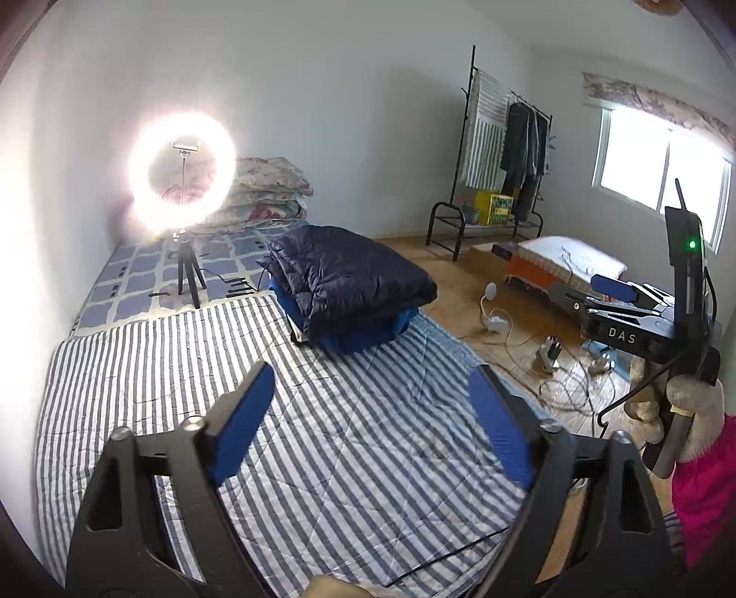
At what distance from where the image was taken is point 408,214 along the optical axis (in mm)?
2282

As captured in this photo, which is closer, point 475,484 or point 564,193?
point 475,484

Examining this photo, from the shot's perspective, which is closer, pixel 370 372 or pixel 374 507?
pixel 374 507

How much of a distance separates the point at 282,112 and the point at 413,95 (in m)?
1.01

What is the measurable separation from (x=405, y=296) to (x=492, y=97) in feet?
6.90

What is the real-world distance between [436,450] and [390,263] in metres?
0.39

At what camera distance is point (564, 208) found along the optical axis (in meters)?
2.59

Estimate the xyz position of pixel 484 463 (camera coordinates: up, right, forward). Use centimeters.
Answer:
(-27.4, 18.6, 36.8)

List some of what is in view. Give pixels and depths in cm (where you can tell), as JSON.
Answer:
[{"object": "bright blue cloth", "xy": [368, 333], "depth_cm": 56.2}, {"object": "pale furry glove", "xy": [695, 405]}, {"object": "glowing ring light", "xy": [182, 172]}, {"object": "dark blue puffy jacket", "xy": [350, 280], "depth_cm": 52.3}]

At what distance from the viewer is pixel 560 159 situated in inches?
97.02

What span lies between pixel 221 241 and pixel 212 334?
0.65 meters

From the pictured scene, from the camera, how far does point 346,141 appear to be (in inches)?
66.61

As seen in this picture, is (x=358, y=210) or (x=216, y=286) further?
(x=358, y=210)

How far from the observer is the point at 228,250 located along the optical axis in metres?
1.00

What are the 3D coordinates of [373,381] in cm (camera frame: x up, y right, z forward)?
(-16.5, 1.0, 51.4)

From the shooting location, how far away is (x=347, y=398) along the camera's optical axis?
1.551 feet

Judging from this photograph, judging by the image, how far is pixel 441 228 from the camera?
2422mm

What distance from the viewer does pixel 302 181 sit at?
3.896 feet
